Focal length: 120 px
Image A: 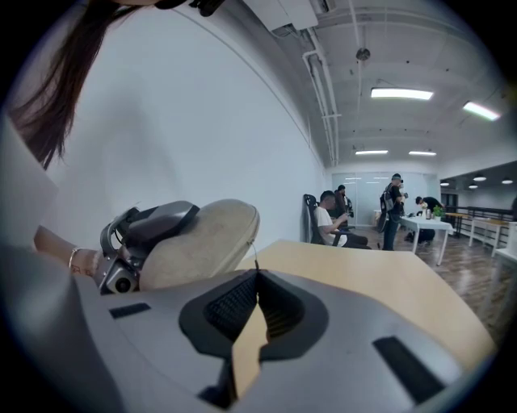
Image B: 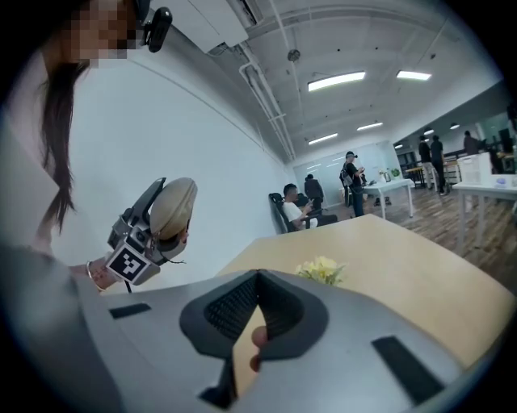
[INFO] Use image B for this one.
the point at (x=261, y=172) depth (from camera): 186.6 cm
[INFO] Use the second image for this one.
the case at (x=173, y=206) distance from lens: 18.0 cm
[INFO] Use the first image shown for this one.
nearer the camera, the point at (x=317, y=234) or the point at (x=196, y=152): The point at (x=196, y=152)
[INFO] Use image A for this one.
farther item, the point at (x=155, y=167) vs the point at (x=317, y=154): The point at (x=317, y=154)
